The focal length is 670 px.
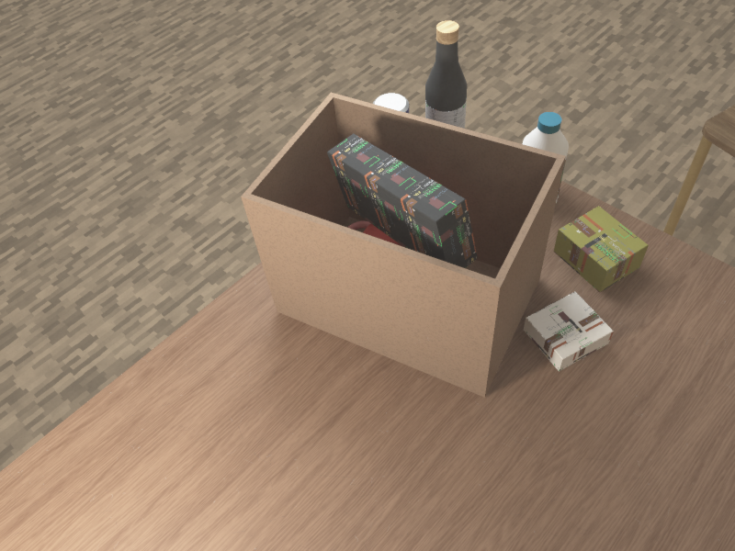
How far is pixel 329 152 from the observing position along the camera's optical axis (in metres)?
0.76

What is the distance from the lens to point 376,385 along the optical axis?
0.82 m

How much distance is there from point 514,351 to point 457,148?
26.3 cm

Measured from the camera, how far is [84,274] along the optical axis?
212.5 centimetres

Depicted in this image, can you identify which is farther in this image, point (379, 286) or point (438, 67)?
point (438, 67)

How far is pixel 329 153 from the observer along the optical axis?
2.503 feet

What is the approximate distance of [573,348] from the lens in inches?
31.54

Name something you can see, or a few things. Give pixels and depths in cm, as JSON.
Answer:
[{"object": "bottle", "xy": [446, 79], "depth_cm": 92.8}, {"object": "box", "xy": [403, 202], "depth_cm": 67.8}]

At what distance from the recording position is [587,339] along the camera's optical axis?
0.81 meters

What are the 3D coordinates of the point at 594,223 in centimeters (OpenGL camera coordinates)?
(30.6, 7.0, -89.7)

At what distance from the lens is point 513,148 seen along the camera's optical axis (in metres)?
0.75

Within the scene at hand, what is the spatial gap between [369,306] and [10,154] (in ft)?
7.44

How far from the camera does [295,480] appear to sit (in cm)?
75.5

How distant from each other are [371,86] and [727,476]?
216.0 centimetres

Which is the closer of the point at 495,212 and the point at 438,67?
the point at 495,212

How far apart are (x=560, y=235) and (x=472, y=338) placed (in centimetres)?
26.3

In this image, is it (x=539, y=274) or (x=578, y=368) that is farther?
(x=539, y=274)

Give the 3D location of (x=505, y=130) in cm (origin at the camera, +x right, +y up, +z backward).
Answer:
(49.9, 52.2, -240.2)
